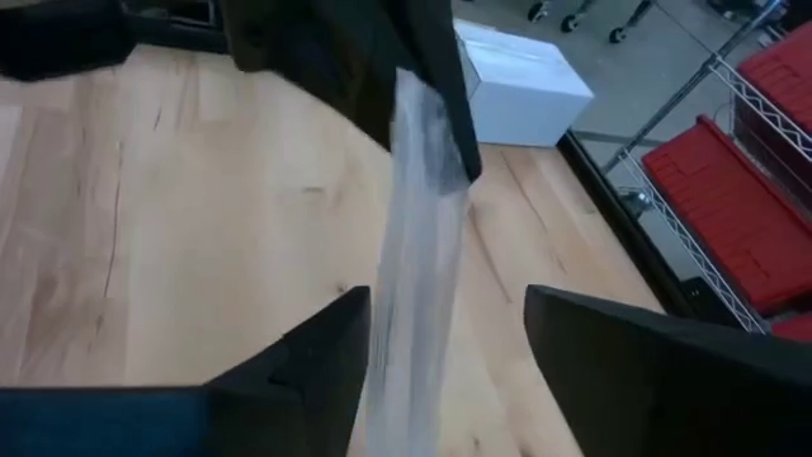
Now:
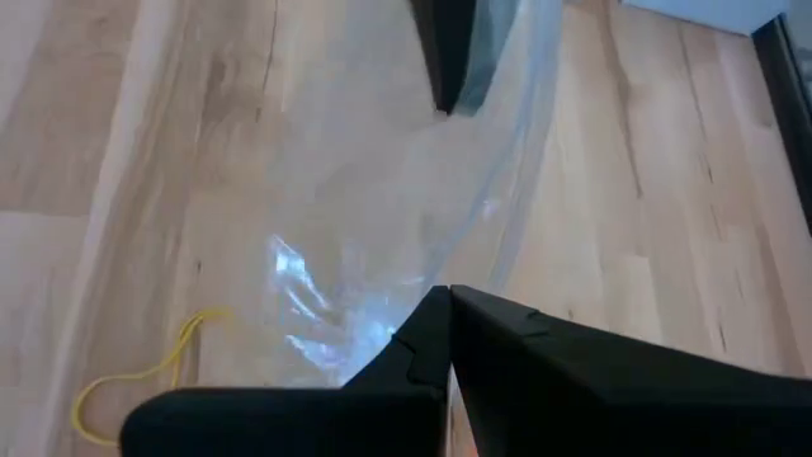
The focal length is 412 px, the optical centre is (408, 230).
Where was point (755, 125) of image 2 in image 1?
[583, 215]
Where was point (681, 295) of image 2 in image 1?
hidden
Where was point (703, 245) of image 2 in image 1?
hidden
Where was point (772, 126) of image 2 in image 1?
[595, 212]
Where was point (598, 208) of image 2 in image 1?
[476, 326]
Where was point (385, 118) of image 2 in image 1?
[247, 293]
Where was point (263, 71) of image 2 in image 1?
[104, 275]
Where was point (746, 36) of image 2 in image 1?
[552, 147]
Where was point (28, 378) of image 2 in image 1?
out of view
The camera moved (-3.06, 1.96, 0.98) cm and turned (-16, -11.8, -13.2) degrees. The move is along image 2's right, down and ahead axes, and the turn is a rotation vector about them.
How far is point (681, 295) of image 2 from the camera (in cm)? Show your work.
Same point in image 1: hidden, so can't triangulate
Depth: about 29.9 cm
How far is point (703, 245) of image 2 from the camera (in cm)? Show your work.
Same point in image 1: hidden, so can't triangulate
Depth: about 31.8 cm
